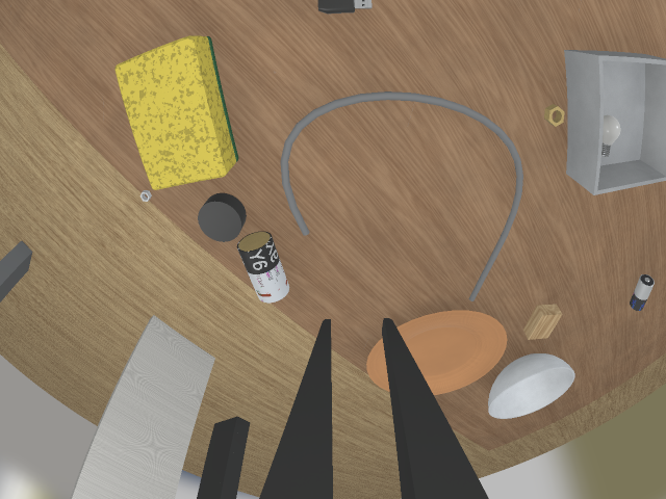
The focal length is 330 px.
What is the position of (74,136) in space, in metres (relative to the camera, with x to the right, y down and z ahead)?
(-1.038, -0.454, 0.961)

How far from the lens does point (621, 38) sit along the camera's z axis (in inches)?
6.46

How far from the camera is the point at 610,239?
0.286 metres

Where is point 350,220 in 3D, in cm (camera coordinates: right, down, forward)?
(1.5, -2.5, 28.8)

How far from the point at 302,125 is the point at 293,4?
3.71 inches

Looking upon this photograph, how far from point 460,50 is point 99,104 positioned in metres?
0.309

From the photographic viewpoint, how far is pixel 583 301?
13.49 inches

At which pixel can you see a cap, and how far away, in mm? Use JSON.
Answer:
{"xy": [222, 217], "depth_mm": 270}

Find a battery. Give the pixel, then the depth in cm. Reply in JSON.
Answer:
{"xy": [263, 266], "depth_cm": 28.0}

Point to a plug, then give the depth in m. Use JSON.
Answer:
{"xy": [342, 5], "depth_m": 0.177}

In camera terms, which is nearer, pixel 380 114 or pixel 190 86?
pixel 190 86

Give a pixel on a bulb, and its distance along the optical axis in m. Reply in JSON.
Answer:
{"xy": [609, 133], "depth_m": 0.197}

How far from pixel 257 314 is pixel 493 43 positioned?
56.35 inches

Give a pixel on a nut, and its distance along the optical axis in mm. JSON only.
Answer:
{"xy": [558, 117], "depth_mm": 216}

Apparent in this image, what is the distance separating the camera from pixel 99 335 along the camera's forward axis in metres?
1.685

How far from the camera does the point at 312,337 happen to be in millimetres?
1541

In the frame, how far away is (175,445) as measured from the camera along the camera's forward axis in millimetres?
1187

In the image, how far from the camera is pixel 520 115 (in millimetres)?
223

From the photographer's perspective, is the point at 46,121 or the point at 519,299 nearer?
the point at 519,299

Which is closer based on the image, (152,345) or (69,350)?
(152,345)

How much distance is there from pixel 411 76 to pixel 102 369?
2.744 meters

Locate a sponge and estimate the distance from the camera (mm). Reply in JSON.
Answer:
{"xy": [178, 112], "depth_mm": 198}

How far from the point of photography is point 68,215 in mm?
1174
